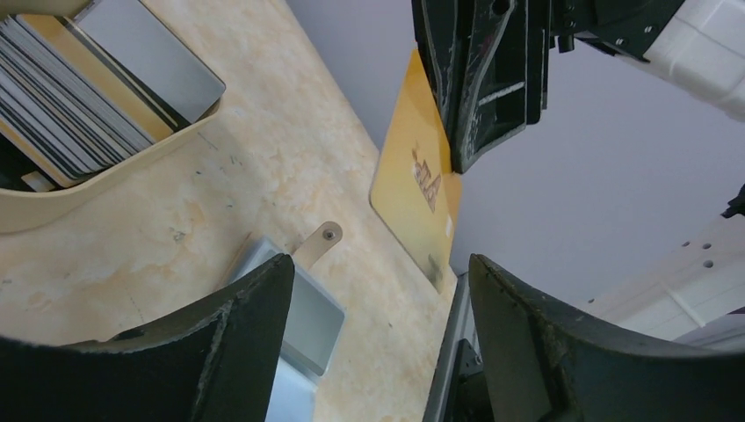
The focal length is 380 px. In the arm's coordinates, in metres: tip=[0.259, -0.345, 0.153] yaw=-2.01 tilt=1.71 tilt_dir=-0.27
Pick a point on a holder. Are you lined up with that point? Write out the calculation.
Holder: at (53, 211)
Going straight down, the gripper lands at: (378, 260)
Offset right in the image ≈ -0.096 m
Offset up in the image ≈ 0.031 m
Image right, in the arm's axes = (cos(yaw), sin(yaw)) = (cos(-2.01), sin(-2.01)) = (-0.425, -0.905)
Image up, in the arm's axes = (-sin(yaw), cos(yaw)) = (0.905, -0.425)
Move = offset right * image right + offset up * image up = -0.096 * (-0.425, -0.905) + 0.031 * (0.905, -0.425) = (0.069, 0.074) m
New position = tip + move = (0.259, -0.345) + (0.069, 0.074) = (0.328, -0.271) m
Length of the move = sqrt(0.069^2 + 0.074^2) = 0.101 m
Lined up (within 0.02 m)? 0.101 >= 0.02, so no
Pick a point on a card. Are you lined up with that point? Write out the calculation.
Card: at (413, 176)
Going straight down, the gripper lands at: (378, 260)
Offset right in the image ≈ -0.021 m, after correcting for the viewing angle (in raw pixels, the point is right of the landing spot)
Offset up in the image ≈ 0.005 m
Image right, in the arm's axes = (cos(yaw), sin(yaw)) = (cos(-2.01), sin(-2.01)) = (-0.425, -0.905)
Image up, in the arm's axes = (-sin(yaw), cos(yaw)) = (0.905, -0.425)
Move = offset right * image right + offset up * image up = -0.021 * (-0.425, -0.905) + 0.005 * (0.905, -0.425) = (0.013, 0.017) m
New position = tip + move = (0.259, -0.345) + (0.013, 0.017) = (0.272, -0.328) m
Length of the move = sqrt(0.013^2 + 0.017^2) = 0.021 m
Lined up (within 0.02 m)? 0.021 >= 0.02, so no
